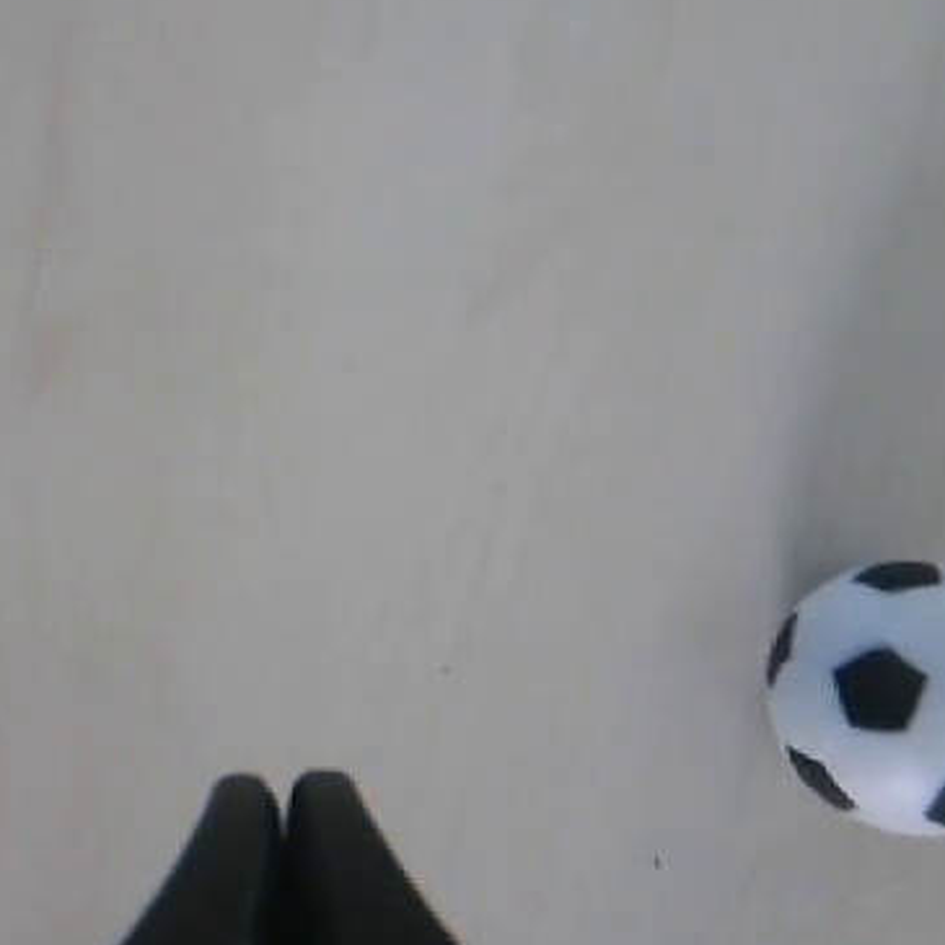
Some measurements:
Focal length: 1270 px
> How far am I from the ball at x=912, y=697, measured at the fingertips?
8.4 cm.
